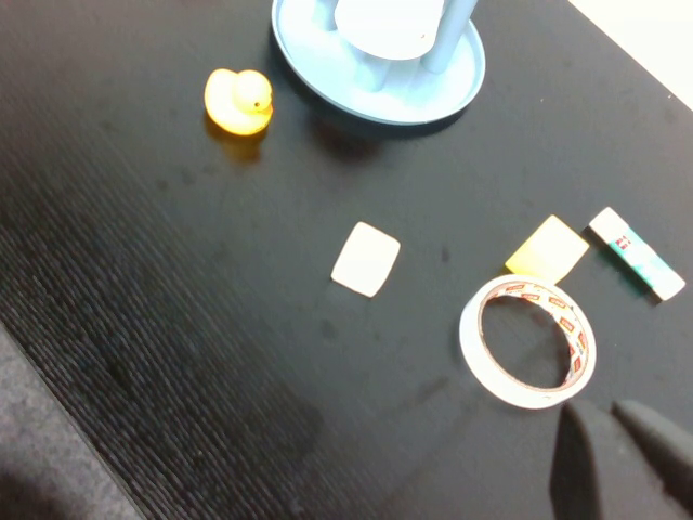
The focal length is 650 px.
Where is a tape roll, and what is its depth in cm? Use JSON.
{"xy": [539, 293], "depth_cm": 49.7}
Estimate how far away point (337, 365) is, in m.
0.44
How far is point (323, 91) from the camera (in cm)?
54.2
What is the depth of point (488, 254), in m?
0.52
